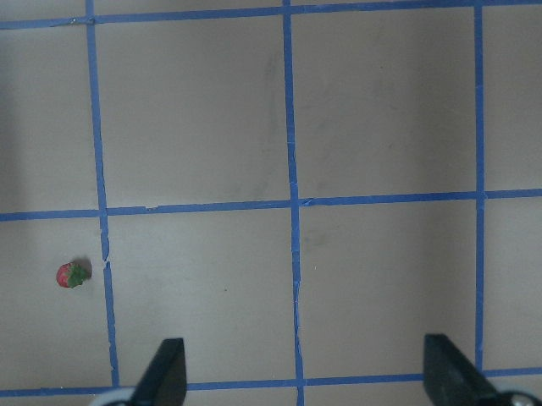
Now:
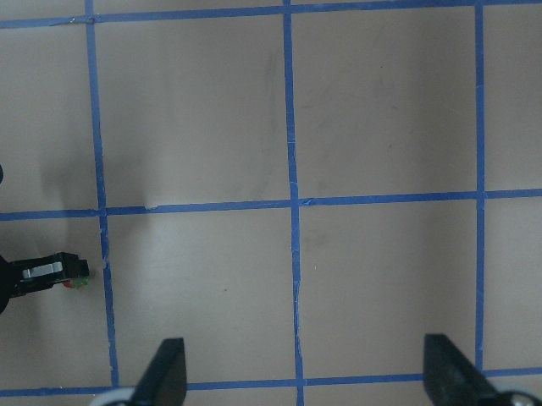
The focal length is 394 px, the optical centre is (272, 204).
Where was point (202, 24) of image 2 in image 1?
[203, 24]
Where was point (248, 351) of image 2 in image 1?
[248, 351]
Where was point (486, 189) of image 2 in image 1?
[486, 189]
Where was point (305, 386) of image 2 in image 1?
[305, 387]
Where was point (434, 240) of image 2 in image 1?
[434, 240]
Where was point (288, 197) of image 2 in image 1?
[288, 197]
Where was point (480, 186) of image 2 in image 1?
[480, 186]
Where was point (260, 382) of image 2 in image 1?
[260, 382]
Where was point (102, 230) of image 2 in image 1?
[102, 230]
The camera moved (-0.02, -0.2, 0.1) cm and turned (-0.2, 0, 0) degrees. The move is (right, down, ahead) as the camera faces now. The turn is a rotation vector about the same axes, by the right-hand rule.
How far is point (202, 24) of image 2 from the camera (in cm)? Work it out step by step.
Match in image 1: (203, 24)
Lens distortion: small
Corrected for the turn = (203, 24) rotated by (0.2, 0, 0) degrees = (203, 22)
Parallax in y = 22 - 24 = -2 px, too small to triangulate
Estimated depth ≈ 47.8 cm
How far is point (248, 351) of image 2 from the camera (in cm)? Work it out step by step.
Match in image 1: (248, 351)
Lens distortion: small
Corrected for the turn = (248, 351) rotated by (0.2, 0, 0) degrees = (248, 349)
Parallax in y = 349 - 351 = -2 px, too small to triangulate
Estimated depth ≈ 51.8 cm
